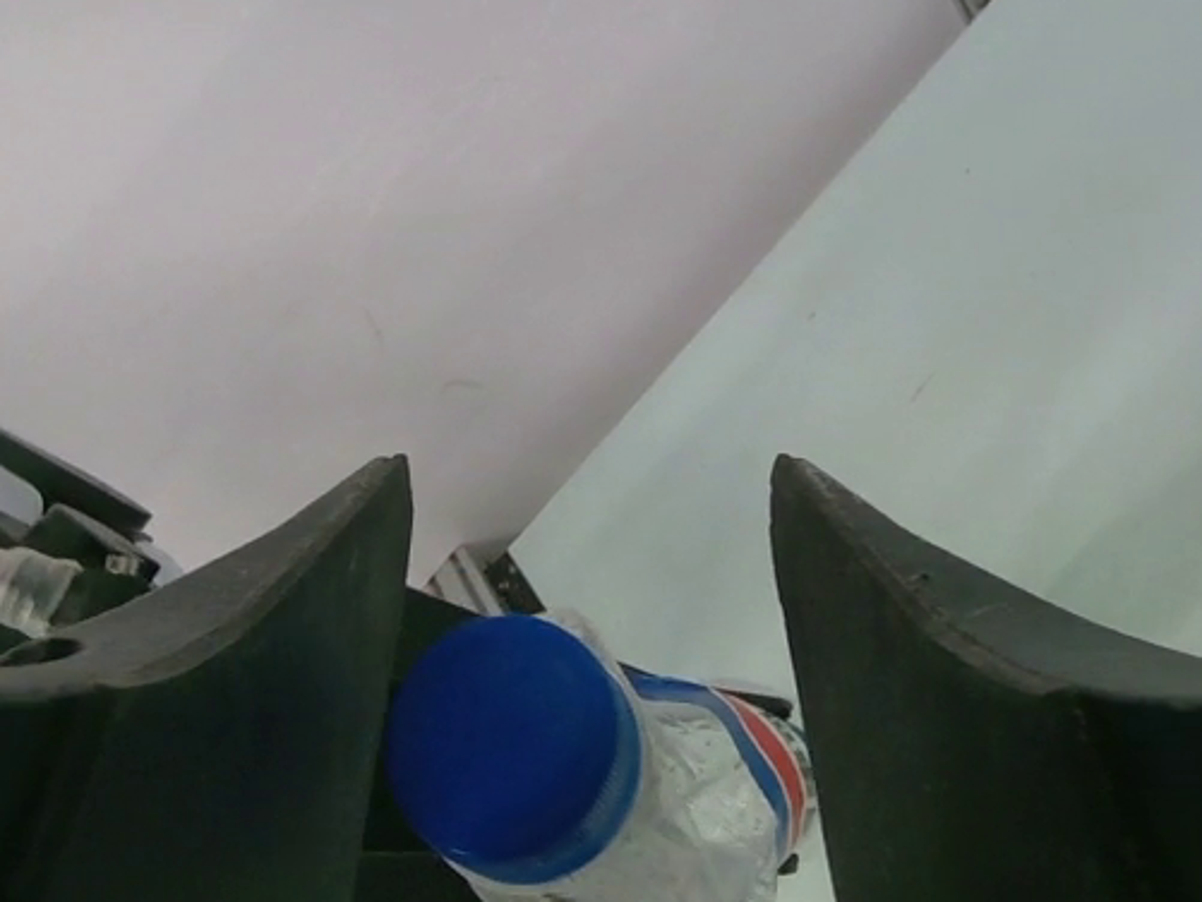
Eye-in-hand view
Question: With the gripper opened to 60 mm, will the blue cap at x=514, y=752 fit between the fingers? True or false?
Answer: true

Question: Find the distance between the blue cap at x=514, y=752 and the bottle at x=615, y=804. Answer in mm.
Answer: roughly 16 mm

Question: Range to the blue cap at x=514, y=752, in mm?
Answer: roughly 117 mm

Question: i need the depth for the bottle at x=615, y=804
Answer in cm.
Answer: roughly 12.1 cm

